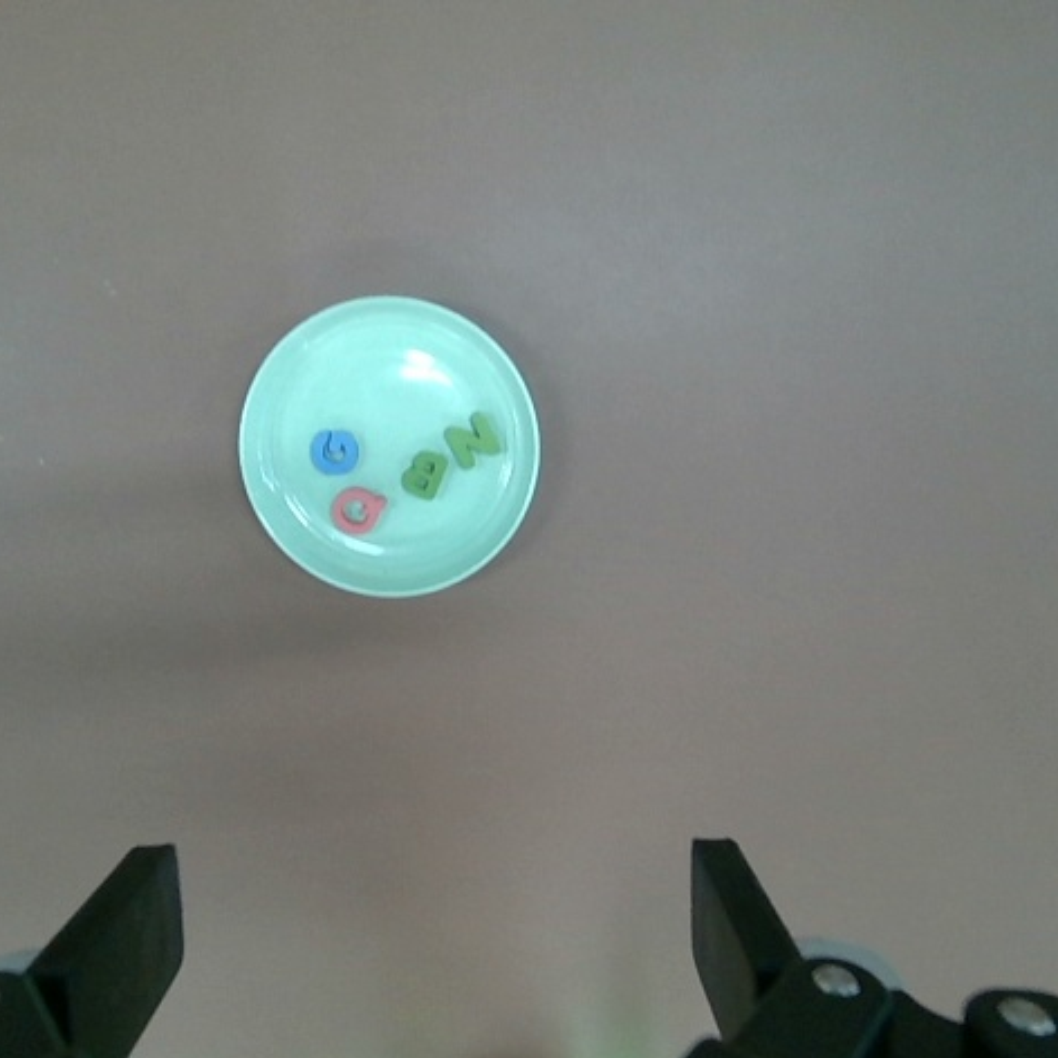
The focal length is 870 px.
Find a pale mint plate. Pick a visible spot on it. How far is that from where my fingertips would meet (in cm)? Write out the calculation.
Where the fingertips would meet: at (436, 857), depth ~ 16.4 cm
Pale mint plate: at (391, 424), depth ~ 59.4 cm
Ahead = object depth - fingertip depth = 59.4 - 16.4 = 43.0 cm
Right of the fingertips ~ -5.9 cm
Down from the fingertips ~ -14.0 cm
Straight-line distance = sqrt(ahead**2 + right**2 + down**2) = sqrt(43.0**2 + (-5.9)**2 + (-14.0)**2) = 45.6 cm
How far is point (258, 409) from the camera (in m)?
0.57
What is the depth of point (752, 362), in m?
0.59
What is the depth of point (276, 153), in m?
0.56
